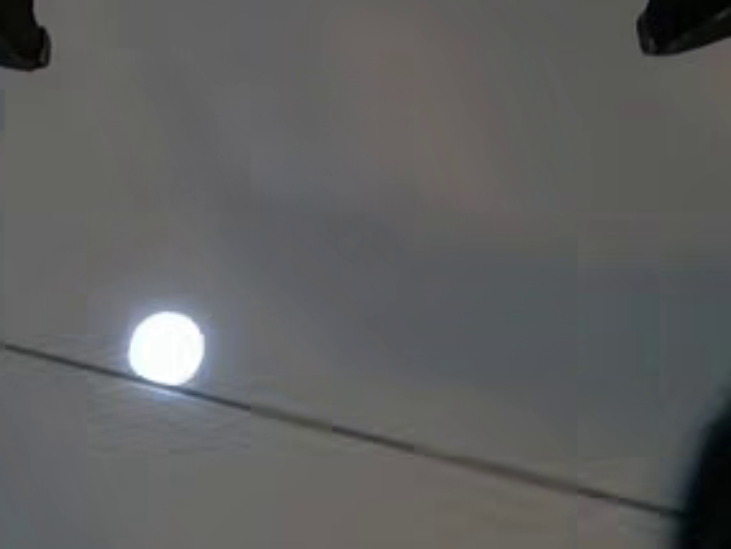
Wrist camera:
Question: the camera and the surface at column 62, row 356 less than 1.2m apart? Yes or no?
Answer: yes

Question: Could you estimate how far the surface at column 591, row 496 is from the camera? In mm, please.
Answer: 593mm

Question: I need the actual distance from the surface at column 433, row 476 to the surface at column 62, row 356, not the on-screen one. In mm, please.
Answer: 240mm

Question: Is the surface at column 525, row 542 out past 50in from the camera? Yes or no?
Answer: no

